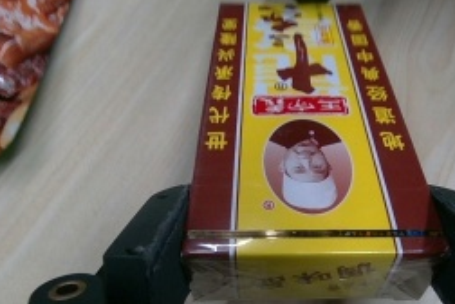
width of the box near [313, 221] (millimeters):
49
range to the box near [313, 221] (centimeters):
7.7
